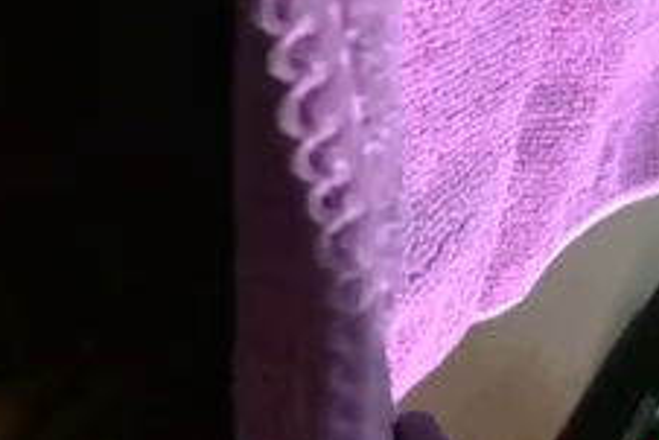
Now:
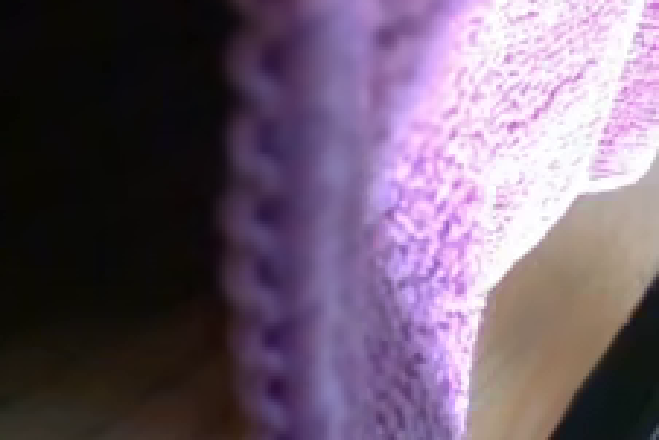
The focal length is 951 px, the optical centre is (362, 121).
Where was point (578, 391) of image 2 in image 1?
out of view
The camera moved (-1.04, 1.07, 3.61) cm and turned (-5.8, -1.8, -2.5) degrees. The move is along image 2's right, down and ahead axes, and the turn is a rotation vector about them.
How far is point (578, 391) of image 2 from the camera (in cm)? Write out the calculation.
In image 1: out of view, so can't triangulate
Depth: about 34.7 cm
